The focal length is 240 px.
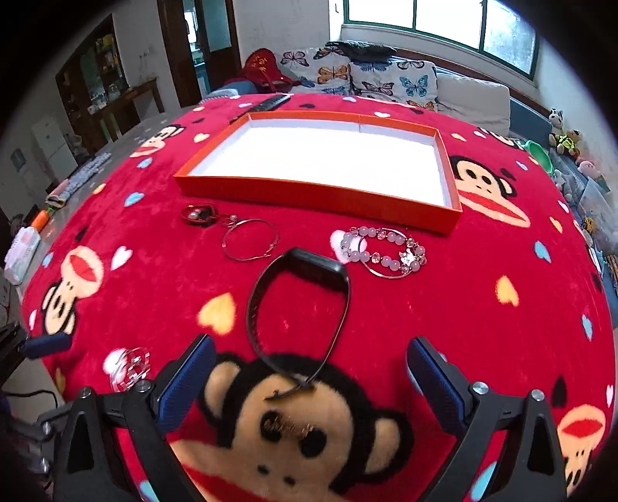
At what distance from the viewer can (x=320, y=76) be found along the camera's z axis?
49.36 inches

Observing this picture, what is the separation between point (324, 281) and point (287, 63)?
5.851 feet

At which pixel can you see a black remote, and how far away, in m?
(272, 102), 0.385 m

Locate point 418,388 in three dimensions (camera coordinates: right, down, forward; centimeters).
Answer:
(6.7, 7.6, 12.3)

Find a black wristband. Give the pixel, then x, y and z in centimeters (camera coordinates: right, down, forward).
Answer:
(299, 309), at (-0.7, 2.9, 16.0)

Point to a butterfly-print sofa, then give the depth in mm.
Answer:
[371, 79], 1184 mm

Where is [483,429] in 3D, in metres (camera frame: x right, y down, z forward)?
(0.051, 0.048, 0.043)

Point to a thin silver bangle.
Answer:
(250,239)

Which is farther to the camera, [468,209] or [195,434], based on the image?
[468,209]

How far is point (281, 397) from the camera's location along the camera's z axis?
127 millimetres

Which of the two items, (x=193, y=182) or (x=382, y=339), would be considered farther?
(x=193, y=182)

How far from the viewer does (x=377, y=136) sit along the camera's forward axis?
29.8 centimetres

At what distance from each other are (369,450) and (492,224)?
242mm

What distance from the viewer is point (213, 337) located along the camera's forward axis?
150 mm

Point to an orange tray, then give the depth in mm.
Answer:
[317, 191], 195 mm

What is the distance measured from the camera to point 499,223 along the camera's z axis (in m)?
0.199

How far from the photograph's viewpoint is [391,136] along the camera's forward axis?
11.53 inches

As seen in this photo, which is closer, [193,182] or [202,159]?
[193,182]

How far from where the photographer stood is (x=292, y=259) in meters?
0.163

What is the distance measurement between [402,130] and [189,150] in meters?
0.334

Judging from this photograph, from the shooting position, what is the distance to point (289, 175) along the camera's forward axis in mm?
249

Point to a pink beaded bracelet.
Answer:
[386,249]

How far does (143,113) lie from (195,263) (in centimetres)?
325.8
